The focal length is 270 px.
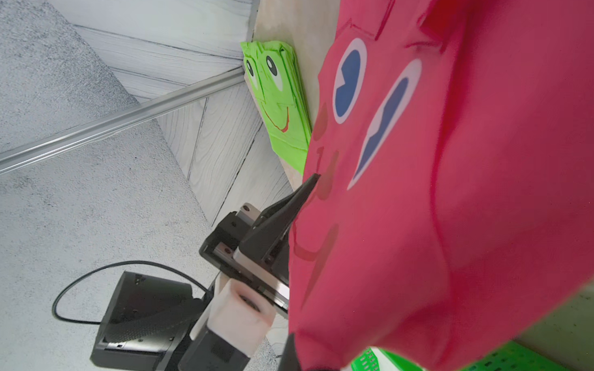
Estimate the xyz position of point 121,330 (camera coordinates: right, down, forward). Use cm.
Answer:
(-12.5, 9.7, 20.3)

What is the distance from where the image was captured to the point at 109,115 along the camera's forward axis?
595 millimetres

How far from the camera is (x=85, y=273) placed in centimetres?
62.8

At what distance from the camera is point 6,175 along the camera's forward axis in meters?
0.567

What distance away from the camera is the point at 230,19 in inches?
18.67

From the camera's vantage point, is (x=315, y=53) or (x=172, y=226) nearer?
(x=315, y=53)

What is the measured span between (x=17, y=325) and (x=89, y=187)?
287 millimetres

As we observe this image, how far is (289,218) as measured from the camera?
0.195 metres

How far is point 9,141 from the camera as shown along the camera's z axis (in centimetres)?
54.4

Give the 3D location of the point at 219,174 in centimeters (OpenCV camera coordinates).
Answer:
(-19.8, -2.6, 71.4)

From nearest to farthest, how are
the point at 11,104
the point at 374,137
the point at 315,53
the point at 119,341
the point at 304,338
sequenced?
the point at 304,338, the point at 374,137, the point at 119,341, the point at 315,53, the point at 11,104

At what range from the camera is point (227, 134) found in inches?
27.91

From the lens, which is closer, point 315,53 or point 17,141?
point 315,53

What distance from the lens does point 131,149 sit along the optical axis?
0.645m

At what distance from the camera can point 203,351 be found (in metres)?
0.129

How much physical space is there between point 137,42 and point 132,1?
97 mm

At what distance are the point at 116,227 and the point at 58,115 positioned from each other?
24.4 centimetres

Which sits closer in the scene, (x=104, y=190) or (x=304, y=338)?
(x=304, y=338)

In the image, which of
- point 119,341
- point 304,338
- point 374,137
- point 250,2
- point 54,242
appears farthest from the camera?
point 54,242

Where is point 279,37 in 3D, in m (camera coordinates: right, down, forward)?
(-0.026, -0.208, 0.409)

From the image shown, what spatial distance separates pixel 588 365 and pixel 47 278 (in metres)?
0.844

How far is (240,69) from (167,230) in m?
0.412

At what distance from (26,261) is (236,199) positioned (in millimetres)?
438
